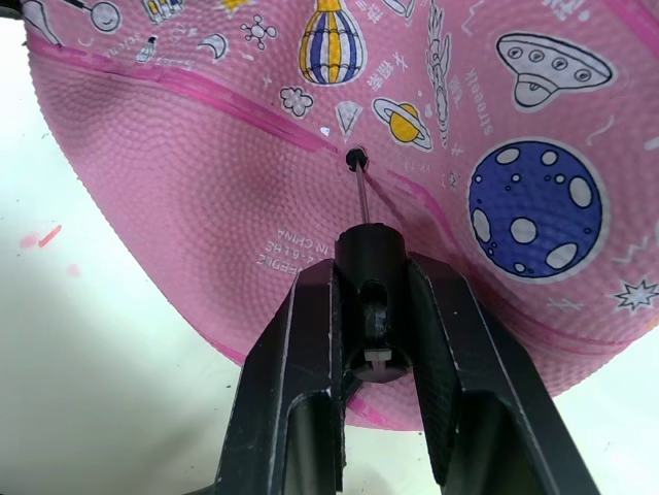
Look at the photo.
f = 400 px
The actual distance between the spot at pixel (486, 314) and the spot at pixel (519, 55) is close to 44mm.
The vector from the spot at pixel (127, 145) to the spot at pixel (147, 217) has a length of 18mm.
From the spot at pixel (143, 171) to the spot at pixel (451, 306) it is 77mm.
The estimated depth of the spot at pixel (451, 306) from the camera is 69mm.
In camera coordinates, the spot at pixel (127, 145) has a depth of 97mm.
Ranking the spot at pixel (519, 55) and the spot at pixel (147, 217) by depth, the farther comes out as the spot at pixel (147, 217).
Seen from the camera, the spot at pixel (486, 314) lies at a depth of 67mm.
